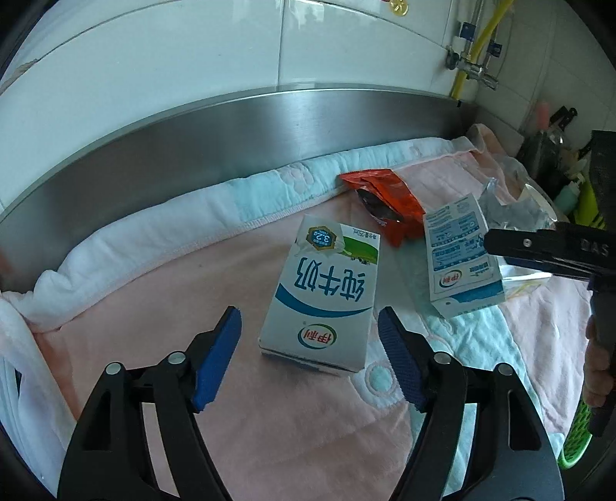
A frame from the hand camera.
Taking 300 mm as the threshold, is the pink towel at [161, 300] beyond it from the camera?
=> Nope
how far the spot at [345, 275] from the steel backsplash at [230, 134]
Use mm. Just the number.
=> 161
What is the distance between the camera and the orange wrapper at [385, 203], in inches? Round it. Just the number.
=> 9
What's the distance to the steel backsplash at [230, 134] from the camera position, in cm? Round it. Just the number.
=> 19
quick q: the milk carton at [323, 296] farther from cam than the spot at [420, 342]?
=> Yep
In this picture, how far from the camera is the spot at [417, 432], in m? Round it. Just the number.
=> 0.12
